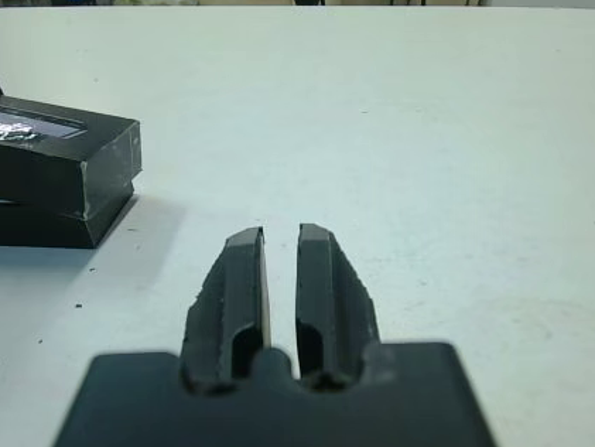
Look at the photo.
Question: What depth does the camera see the spot at (28,440) at?
Answer: About 107 mm.

Question: quick check: the spot at (20,174) or the spot at (574,432) closer to cam?
Answer: The spot at (574,432).

Question: Which has the lower depth value, the spot at (537,290) or the spot at (191,60)?
Answer: The spot at (537,290).

Question: What's the camera depth reading for the spot at (551,262)?
Answer: About 173 mm.

Question: What's the camera depth reading for the spot at (108,347)?
Answer: About 134 mm.

Question: Calculate the distance from the spot at (108,347) to the spot at (28,440).
Answer: About 34 mm.

Question: Please compute the straight-line distance between the spot at (537,290) and the spot at (191,60).
Answer: About 370 mm.

